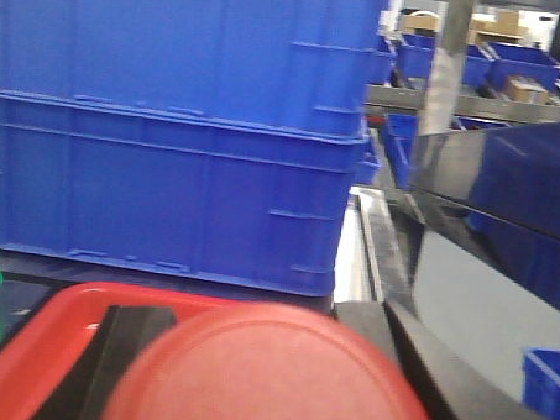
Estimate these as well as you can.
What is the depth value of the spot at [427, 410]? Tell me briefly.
8.7cm or so.

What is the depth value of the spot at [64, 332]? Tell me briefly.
47.9cm or so.

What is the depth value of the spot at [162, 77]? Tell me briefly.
55.8cm or so.

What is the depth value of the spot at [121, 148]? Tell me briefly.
57.9cm or so.

